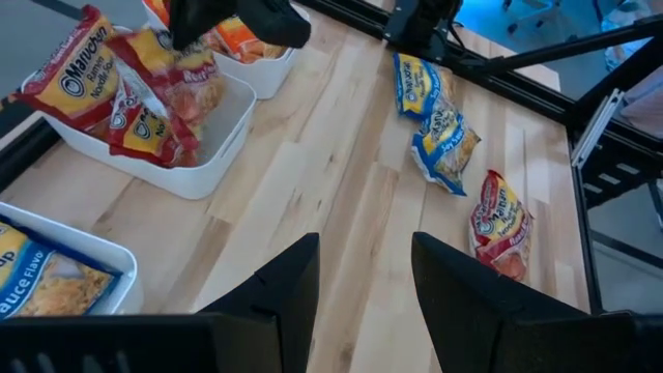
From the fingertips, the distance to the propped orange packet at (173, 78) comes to 27cm.
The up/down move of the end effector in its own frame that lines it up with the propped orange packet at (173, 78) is 5cm up.
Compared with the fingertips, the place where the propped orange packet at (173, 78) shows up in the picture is higher.
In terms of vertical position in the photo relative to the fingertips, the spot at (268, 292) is further down.
